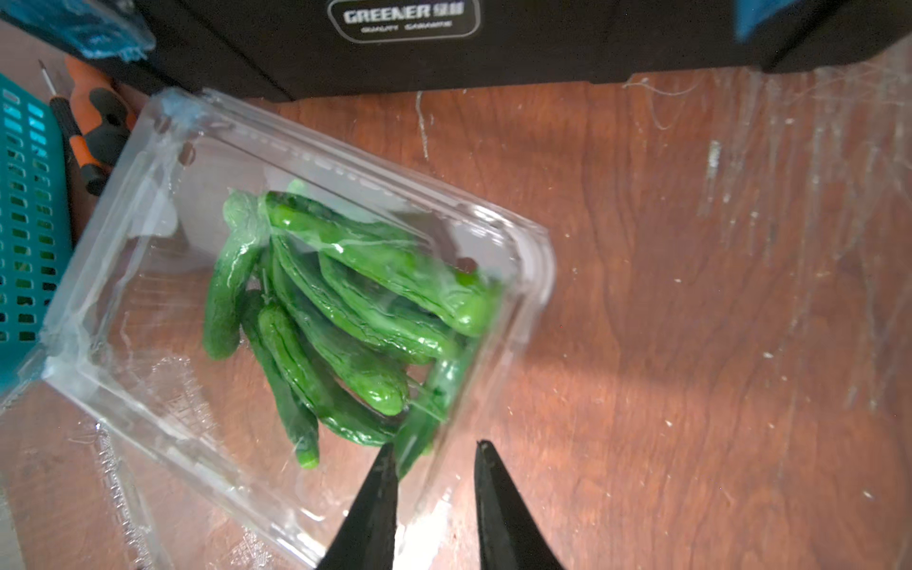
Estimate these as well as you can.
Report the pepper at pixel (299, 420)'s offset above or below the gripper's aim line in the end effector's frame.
1.2 inches down.

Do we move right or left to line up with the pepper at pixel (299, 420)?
Left.

